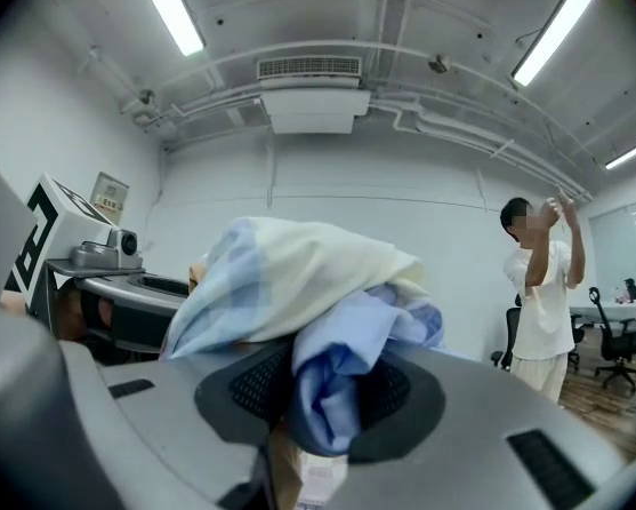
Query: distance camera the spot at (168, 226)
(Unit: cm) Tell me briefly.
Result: Depth: 175 centimetres.
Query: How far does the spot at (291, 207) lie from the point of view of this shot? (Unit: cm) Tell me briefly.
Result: It's about 169 centimetres away.
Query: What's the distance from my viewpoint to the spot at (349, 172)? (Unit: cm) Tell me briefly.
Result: It's about 171 centimetres away.
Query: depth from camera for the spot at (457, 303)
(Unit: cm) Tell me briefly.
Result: The spot at (457, 303) sits about 141 centimetres away.
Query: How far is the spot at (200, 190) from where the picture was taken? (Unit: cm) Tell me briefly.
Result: About 179 centimetres.
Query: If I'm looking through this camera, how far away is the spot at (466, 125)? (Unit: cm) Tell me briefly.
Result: Roughly 109 centimetres.
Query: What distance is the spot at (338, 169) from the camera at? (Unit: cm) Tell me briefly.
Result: The spot at (338, 169) sits about 173 centimetres away.
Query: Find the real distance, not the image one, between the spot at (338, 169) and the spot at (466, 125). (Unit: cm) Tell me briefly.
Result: approx 141 centimetres
